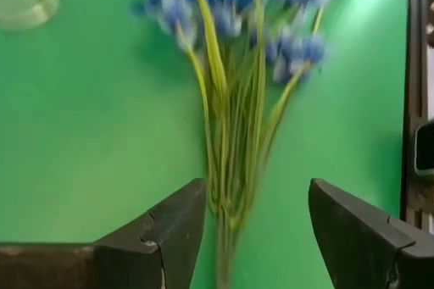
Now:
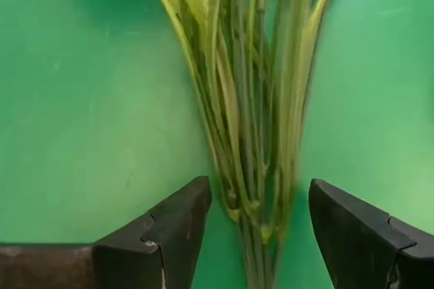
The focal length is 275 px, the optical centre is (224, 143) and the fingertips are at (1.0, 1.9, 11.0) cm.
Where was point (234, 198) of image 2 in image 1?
[216, 198]
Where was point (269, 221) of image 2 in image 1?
[236, 215]
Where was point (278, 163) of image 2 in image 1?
[246, 181]
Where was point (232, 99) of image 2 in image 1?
[227, 142]
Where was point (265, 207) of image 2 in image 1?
[235, 206]
